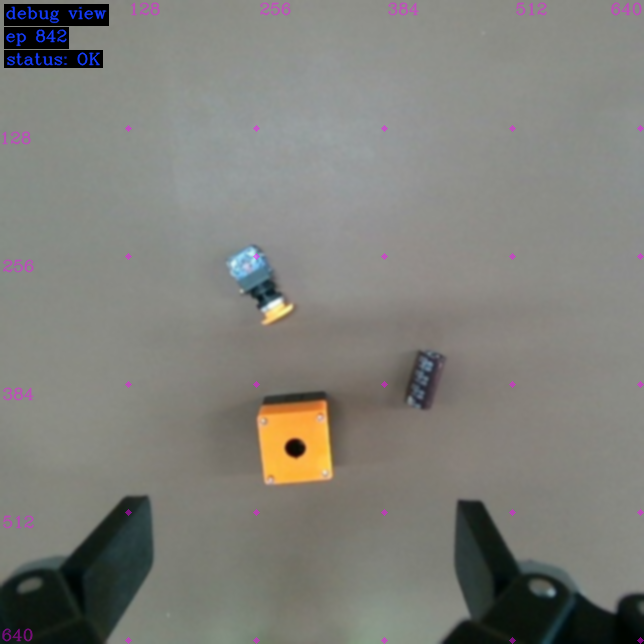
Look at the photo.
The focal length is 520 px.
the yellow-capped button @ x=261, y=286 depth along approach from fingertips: 38.7 cm
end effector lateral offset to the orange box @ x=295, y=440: Left: 3.6 cm
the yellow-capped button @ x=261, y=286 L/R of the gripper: Left
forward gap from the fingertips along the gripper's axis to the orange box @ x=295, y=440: 37.9 cm
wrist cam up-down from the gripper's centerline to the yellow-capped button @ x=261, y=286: Up: 5.5 cm
